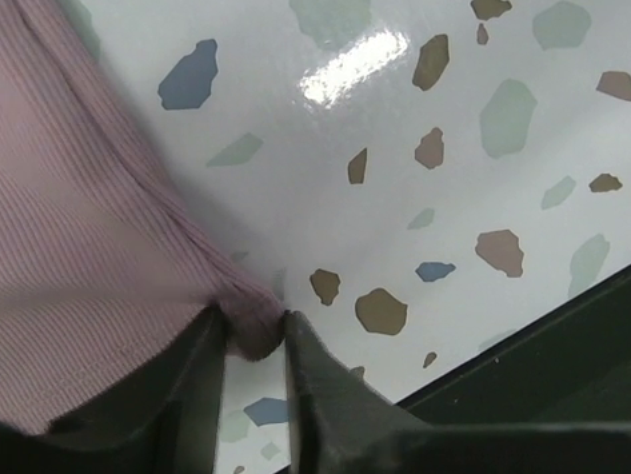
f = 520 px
Prompt: What's the z-distance of the spot at pixel 447,266 from the camera? Answer in a sentence.
Response: The distance from the camera to the spot at pixel 447,266 is 16.0 cm.

Prompt: Could you tell me how far apart the spot at pixel 108,333 and the spot at pixel 558,186 really are? Answer in a sentence.
Response: The real-world distance between the spot at pixel 108,333 and the spot at pixel 558,186 is approximately 13.8 cm.

Prompt: From the camera, how far is the spot at pixel 6,46? Answer in a sentence.
Response: The camera's distance to the spot at pixel 6,46 comes out to 11.1 cm.

